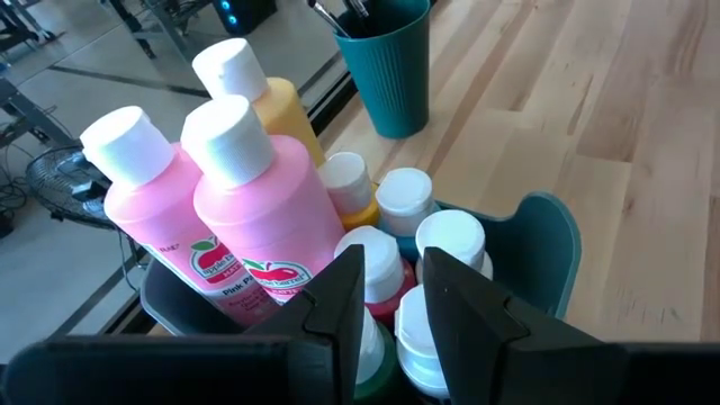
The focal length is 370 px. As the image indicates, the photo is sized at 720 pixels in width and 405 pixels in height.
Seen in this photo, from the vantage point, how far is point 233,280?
18.5 centimetres

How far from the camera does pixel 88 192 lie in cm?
123.9

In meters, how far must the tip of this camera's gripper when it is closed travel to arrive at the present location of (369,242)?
0.043

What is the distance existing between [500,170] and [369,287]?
0.193 metres

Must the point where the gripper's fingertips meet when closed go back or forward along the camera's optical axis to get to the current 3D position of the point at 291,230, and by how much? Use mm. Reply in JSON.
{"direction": "forward", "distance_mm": 29}

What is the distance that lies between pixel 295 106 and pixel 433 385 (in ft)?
0.456

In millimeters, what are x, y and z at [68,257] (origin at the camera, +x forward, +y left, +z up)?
(1750, 1427, -251)

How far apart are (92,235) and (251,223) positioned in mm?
2133

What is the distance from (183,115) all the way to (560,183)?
2.563 m

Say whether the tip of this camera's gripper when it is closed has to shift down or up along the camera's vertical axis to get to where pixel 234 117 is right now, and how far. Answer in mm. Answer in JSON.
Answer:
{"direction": "up", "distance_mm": 48}

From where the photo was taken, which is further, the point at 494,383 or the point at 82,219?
the point at 82,219

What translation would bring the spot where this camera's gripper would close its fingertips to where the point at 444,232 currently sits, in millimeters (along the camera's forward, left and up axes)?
(37, -23, 8)

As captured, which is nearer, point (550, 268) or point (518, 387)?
point (518, 387)

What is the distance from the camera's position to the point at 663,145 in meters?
0.271

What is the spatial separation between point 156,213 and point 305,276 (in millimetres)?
65

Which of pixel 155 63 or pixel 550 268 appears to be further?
pixel 155 63

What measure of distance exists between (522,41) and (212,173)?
0.409 m

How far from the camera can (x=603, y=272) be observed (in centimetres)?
22.1

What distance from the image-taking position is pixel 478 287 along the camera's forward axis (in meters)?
0.077

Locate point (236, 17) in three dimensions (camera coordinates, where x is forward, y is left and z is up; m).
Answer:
(3.021, 1.046, 1.569)

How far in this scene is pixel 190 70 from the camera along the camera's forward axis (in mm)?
2863

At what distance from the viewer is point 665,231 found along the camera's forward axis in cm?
22.8

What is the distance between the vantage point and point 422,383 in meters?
0.135

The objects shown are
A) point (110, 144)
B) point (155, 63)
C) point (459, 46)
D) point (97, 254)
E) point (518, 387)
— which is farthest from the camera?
point (155, 63)

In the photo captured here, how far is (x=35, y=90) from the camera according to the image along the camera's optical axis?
3.486 m

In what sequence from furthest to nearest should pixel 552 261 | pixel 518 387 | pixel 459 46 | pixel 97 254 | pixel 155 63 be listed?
pixel 155 63
pixel 97 254
pixel 459 46
pixel 552 261
pixel 518 387

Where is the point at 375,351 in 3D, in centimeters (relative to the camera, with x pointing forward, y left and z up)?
(13.3, -0.5, -5.3)
